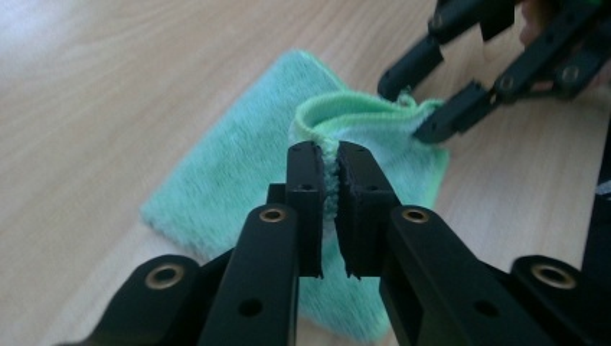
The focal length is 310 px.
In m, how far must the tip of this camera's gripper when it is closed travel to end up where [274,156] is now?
0.067

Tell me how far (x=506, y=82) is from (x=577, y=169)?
0.124m

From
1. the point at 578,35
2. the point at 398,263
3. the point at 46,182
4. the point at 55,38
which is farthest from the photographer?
the point at 55,38

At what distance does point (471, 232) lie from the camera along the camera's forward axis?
188 millimetres

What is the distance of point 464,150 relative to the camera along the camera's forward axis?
209 mm

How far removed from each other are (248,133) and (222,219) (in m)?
0.049

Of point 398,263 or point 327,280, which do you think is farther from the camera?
point 327,280

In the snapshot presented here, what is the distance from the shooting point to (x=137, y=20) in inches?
8.10

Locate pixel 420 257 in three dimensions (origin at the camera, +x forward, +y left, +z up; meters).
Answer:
(0.063, -0.023, -0.017)

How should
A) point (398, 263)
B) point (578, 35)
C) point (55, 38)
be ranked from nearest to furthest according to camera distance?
point (398, 263) < point (578, 35) < point (55, 38)

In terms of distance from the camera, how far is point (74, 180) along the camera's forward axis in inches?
6.38

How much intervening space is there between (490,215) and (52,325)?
0.784 feet

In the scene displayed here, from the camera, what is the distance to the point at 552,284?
5.8 cm

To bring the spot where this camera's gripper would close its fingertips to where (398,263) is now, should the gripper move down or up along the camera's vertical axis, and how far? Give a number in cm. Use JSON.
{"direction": "down", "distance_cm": 2.0}

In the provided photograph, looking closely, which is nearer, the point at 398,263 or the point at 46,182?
the point at 398,263

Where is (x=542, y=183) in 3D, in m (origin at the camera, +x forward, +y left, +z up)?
(0.209, -0.159, -0.007)

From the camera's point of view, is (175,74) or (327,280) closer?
(327,280)

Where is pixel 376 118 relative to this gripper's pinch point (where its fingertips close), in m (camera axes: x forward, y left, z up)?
(0.056, -0.028, 0.031)

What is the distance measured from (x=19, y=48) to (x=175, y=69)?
89 millimetres

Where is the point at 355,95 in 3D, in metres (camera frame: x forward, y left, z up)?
(0.165, -0.026, 0.041)

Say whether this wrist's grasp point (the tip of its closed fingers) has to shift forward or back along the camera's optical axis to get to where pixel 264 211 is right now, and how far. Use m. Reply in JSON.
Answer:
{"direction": "back", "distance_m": 0.032}

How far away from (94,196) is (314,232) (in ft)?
0.445

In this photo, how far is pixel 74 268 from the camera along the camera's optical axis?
147mm

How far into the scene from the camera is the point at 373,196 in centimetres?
8.2

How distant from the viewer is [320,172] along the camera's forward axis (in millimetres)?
94

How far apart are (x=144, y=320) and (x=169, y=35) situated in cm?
20.3

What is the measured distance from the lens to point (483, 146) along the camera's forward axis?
213mm
